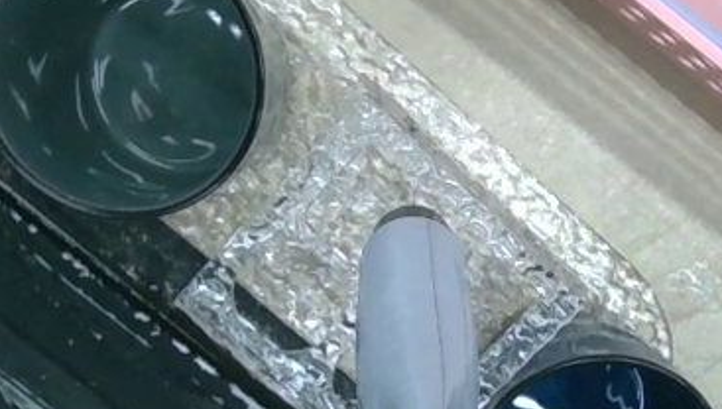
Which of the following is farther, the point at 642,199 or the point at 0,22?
the point at 642,199

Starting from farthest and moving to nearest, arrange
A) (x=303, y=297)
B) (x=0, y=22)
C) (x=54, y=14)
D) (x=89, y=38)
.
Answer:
1. (x=303, y=297)
2. (x=89, y=38)
3. (x=54, y=14)
4. (x=0, y=22)

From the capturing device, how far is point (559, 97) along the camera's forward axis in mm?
354

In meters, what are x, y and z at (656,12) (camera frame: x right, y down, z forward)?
(0.092, -0.060, 0.263)

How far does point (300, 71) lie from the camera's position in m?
0.358

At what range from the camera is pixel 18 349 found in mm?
378

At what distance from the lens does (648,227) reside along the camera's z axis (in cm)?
35.8

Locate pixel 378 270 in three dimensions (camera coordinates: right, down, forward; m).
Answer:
(0.005, 0.017, 0.213)

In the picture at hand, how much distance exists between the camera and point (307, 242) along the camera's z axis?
367 mm

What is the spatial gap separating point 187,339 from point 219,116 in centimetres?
9.9

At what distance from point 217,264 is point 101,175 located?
0.075 metres

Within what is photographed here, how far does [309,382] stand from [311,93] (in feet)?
0.407

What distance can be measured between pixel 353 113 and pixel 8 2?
13.6cm

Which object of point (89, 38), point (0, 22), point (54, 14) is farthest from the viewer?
point (89, 38)

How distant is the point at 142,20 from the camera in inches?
13.62

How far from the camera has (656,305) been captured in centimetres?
35.9

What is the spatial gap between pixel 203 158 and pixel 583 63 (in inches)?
6.30

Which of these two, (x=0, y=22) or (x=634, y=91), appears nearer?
(x=0, y=22)

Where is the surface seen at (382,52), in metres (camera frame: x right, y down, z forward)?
(0.010, -0.062, 0.355)

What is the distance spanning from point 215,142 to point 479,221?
0.367ft

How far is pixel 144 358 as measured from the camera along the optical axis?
377 mm

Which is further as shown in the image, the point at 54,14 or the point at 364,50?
the point at 364,50

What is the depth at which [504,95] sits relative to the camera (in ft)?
1.165
